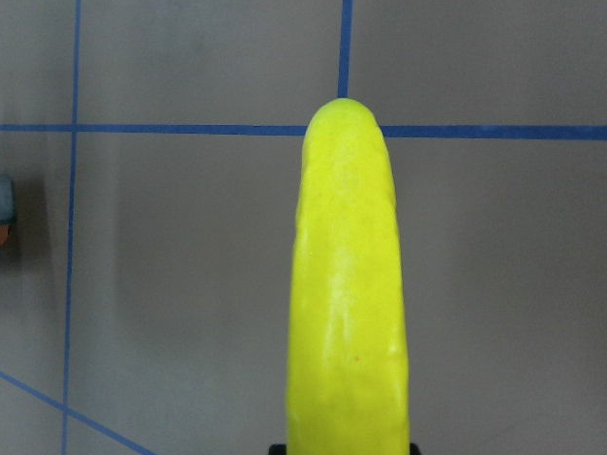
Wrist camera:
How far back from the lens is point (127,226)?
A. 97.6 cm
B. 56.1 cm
B
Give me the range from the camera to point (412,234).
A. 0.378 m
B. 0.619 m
A
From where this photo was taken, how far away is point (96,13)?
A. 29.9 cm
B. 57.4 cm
B
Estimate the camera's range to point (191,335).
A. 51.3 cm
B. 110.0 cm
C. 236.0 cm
A
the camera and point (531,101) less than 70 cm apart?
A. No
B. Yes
B
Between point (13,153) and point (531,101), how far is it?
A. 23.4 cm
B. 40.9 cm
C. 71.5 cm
C
